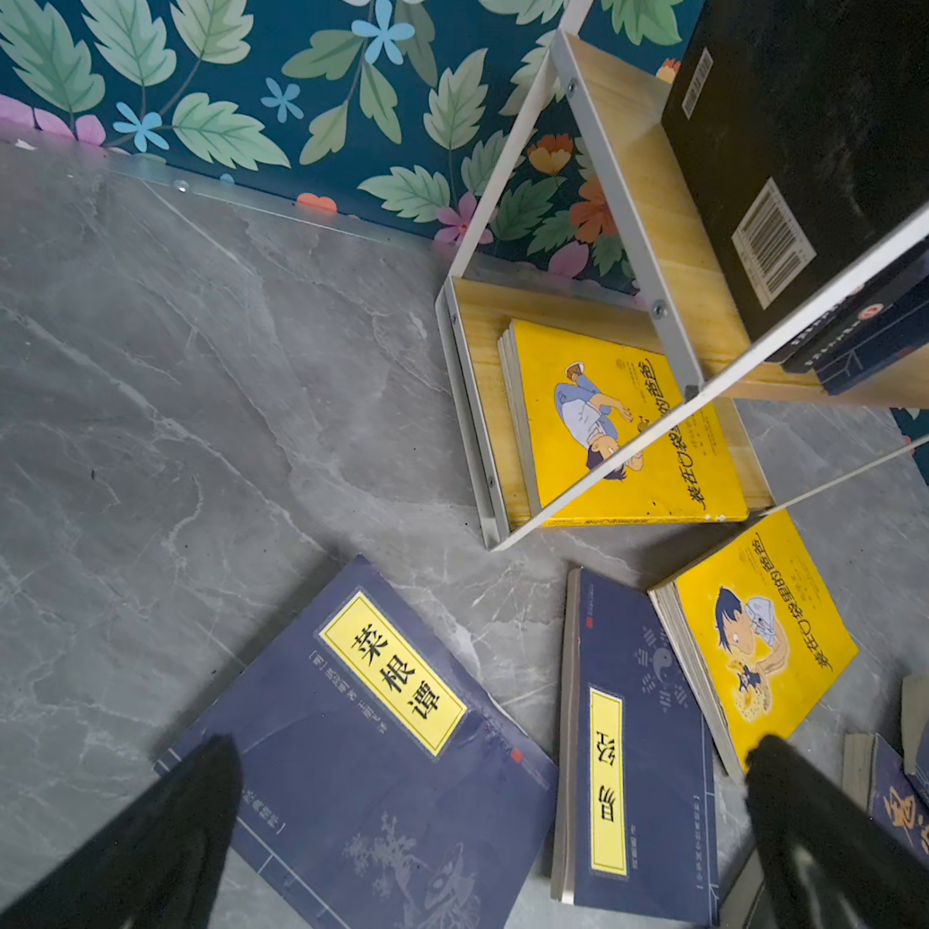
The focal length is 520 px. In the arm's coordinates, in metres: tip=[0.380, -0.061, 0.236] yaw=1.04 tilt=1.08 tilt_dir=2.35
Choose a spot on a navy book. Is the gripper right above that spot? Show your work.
Navy book: at (395, 810)
Spot straight below the gripper: (307, 802)
Offset right in the image ~ 0.045 m
Offset up in the image ~ -0.004 m
Image right, in the arm's axes = (cos(yaw), sin(yaw)) = (cos(1.04), sin(1.04)) = (0.506, 0.862)
Image up, in the arm's axes = (-sin(yaw), cos(yaw)) = (-0.862, 0.506)
Move = offset right * image right + offset up * image up = 0.045 * (0.506, 0.862) + (-0.004) * (-0.862, 0.506) = (0.026, 0.037) m
Goal = tip + move = (0.380, -0.061) + (0.026, 0.037) = (0.406, -0.024) m
Distance to move = sqrt(0.026**2 + 0.037**2) = 0.045 m
Lined up (within 0.02 m)? 0.045 >= 0.02, so no
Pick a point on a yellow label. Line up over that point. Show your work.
Yellow label: at (359, 633)
Spot straight below the gripper: (307, 802)
Offset right in the image ~ 0.013 m
Offset up in the image ~ 0.075 m
Image right, in the arm's axes = (cos(yaw), sin(yaw)) = (cos(1.04), sin(1.04)) = (0.506, 0.862)
Image up, in the arm's axes = (-sin(yaw), cos(yaw)) = (-0.862, 0.506)
Move = offset right * image right + offset up * image up = 0.013 * (0.506, 0.862) + 0.075 * (-0.862, 0.506) = (-0.058, 0.049) m
Goal = tip + move = (0.380, -0.061) + (-0.058, 0.049) = (0.322, -0.012) m
Distance to move = sqrt((-0.058)**2 + 0.049**2) = 0.076 m
Lined up already (within 0.02 m)? 0.076 >= 0.02, so no
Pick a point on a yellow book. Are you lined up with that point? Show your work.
Yellow book: at (762, 643)
Spot straight below the gripper: (307, 802)
Offset right in the image ~ 0.341 m
Offset up in the image ~ 0.104 m
Image right, in the arm's axes = (cos(yaw), sin(yaw)) = (cos(1.04), sin(1.04)) = (0.506, 0.862)
Image up, in the arm's axes = (-sin(yaw), cos(yaw)) = (-0.862, 0.506)
Move = offset right * image right + offset up * image up = 0.341 * (0.506, 0.862) + 0.104 * (-0.862, 0.506) = (0.083, 0.347) m
Goal = tip + move = (0.380, -0.061) + (0.083, 0.347) = (0.463, 0.286) m
Distance to move = sqrt(0.083**2 + 0.347**2) = 0.357 m
Lined up (within 0.02 m)? 0.357 >= 0.02, so no
